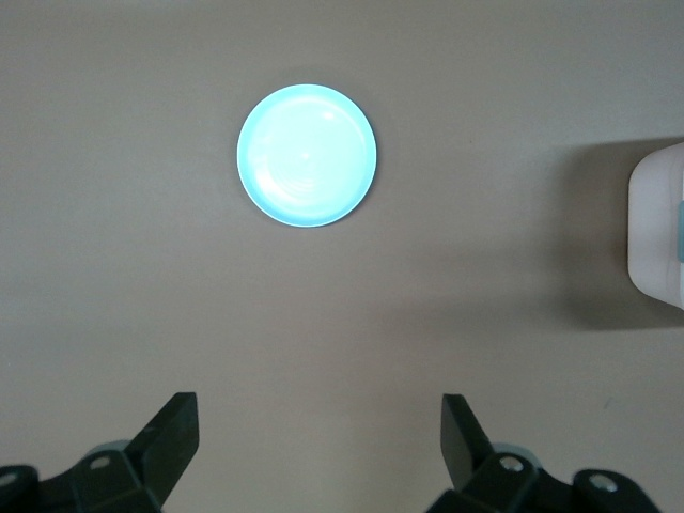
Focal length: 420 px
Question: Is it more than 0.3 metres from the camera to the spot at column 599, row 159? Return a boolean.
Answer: True

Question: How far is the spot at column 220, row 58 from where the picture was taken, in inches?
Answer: The spot at column 220, row 58 sits about 21.9 inches away.

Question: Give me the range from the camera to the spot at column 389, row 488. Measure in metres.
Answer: Somewhere near 0.617 metres.

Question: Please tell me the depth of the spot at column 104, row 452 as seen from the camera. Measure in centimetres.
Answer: Somewhere near 11.2 centimetres.

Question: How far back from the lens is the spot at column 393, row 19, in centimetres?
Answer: About 54.5 centimetres from the camera.

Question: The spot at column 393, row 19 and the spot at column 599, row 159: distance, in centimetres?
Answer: About 33.3 centimetres.

